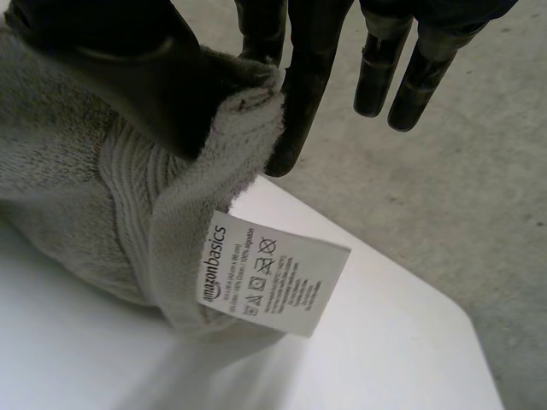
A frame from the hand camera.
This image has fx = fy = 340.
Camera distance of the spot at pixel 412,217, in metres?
0.669 metres.
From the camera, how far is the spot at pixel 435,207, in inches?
25.6 inches.
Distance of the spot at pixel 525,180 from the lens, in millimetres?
589 millimetres.
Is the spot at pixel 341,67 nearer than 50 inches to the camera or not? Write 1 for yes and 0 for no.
1
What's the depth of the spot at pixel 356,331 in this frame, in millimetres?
427 millimetres.
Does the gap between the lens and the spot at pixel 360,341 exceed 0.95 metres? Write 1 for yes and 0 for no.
0
